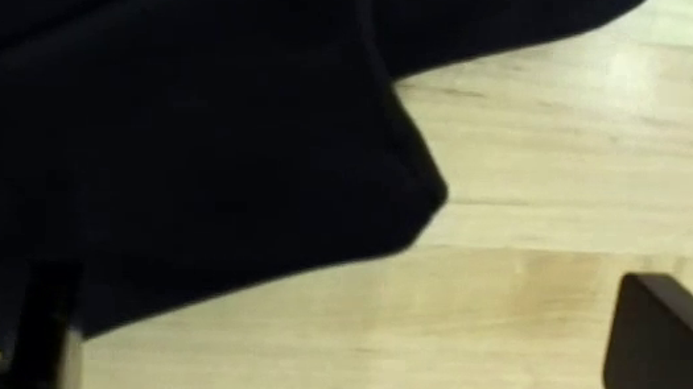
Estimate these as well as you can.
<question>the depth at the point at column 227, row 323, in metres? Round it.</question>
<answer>Somewhere near 0.24m.</answer>
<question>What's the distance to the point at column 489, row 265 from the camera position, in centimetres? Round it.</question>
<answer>Estimated at 25cm.</answer>
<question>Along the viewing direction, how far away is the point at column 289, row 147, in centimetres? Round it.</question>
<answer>Its depth is about 16cm.</answer>
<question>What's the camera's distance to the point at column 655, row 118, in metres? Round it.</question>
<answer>It's roughly 0.24m from the lens.</answer>
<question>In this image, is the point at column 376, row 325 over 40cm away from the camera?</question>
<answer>no</answer>
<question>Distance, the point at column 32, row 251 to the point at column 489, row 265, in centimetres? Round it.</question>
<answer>Somewhere around 12cm.</answer>
